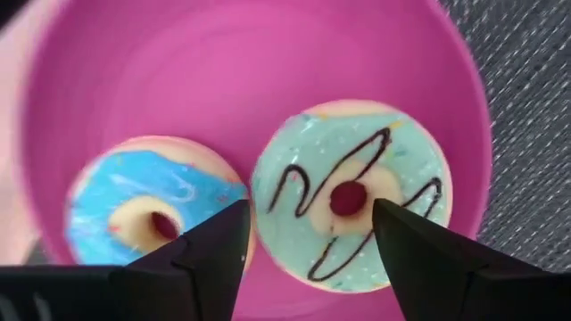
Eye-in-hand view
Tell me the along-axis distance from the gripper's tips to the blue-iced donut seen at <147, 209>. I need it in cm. Around 0.9 cm to go.
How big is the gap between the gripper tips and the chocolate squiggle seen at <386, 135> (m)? Approximately 0.040 m.
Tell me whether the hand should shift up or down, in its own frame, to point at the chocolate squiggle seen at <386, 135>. Go up.
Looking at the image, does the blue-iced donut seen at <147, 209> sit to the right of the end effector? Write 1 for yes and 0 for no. 0
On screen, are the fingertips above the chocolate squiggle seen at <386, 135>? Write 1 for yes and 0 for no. 0.
